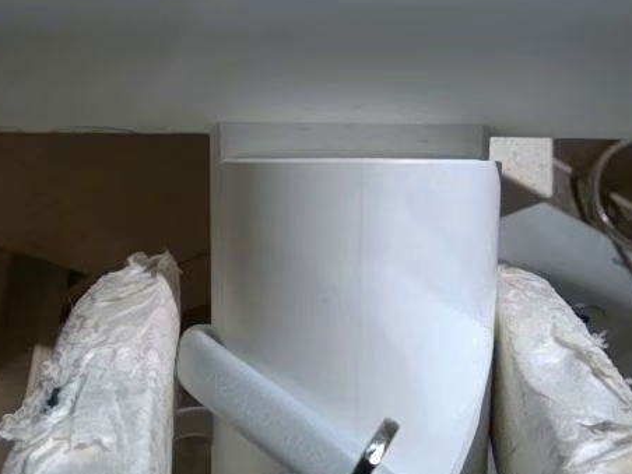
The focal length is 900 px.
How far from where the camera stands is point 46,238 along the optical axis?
0.689m

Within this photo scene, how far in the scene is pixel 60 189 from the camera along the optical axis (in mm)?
621

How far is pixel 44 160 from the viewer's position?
587 millimetres

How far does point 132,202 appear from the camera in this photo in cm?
62.7

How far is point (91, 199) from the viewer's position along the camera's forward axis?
63.0cm
